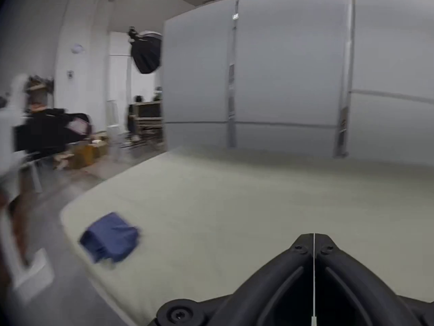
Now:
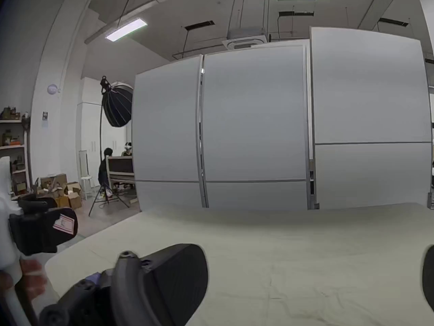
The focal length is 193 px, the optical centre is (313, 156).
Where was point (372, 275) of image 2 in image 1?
[393, 232]
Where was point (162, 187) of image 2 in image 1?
[191, 127]
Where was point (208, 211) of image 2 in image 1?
[233, 151]
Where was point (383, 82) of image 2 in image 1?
[427, 38]
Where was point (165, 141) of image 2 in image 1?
[196, 83]
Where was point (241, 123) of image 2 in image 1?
[275, 65]
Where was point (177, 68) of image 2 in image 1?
[208, 11]
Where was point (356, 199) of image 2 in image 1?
[385, 153]
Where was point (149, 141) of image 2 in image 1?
[179, 83]
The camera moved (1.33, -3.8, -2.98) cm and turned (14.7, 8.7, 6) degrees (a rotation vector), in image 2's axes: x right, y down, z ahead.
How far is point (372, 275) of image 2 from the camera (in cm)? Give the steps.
Match in image 1: (393, 232)
Lens distortion: too large to triangulate
Depth: about 56.5 cm
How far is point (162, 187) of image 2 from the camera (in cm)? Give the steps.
Match in image 1: (191, 127)
Lens distortion: too large to triangulate
Depth: about 157.0 cm
